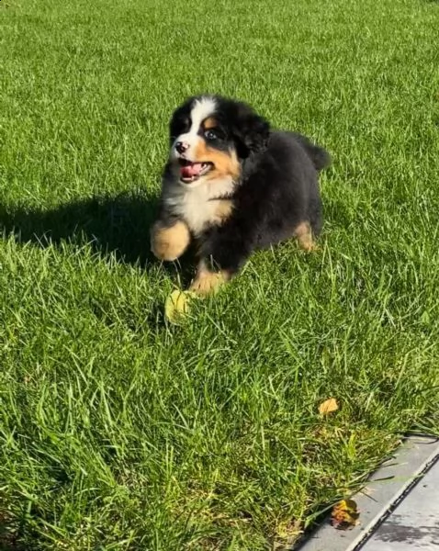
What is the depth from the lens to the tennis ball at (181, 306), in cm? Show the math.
Edges: (176, 289), (176, 324)
Real span across the view ≈ 13.2 cm
Span in the image = 324 - 289 = 35 px
Focal length ≈ 780 px
Distance = focal length × real span / span in the image = 780 × 13.2 / 35 = 294.2 cm
